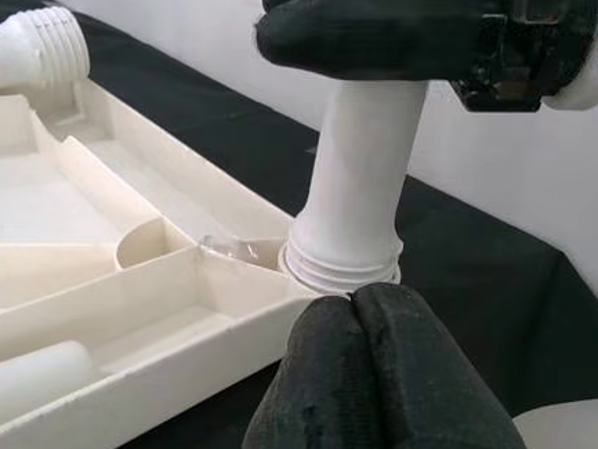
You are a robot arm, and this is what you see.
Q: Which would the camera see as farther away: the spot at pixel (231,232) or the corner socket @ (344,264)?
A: The farther one is the spot at pixel (231,232).
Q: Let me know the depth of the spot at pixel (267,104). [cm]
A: The spot at pixel (267,104) sits about 54 cm away.
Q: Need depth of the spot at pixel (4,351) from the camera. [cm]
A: About 22 cm from the camera.
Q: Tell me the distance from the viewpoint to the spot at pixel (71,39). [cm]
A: The depth is 41 cm.
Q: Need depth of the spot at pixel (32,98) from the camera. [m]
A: Maybe 0.41 m.
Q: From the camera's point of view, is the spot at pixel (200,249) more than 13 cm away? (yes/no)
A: yes
